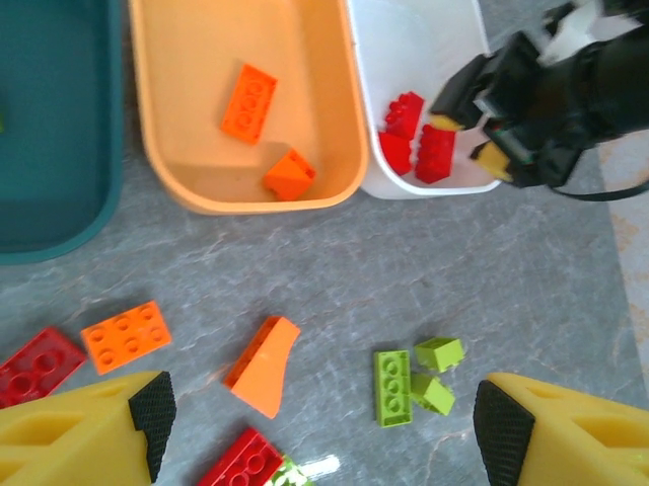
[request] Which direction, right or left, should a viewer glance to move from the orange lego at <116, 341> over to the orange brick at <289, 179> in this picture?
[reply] Right.
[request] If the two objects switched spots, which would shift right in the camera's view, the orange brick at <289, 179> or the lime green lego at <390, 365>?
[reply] The orange brick.
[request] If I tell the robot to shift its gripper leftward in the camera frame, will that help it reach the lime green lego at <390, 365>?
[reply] No.
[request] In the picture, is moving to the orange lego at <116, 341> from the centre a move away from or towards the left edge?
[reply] Towards.
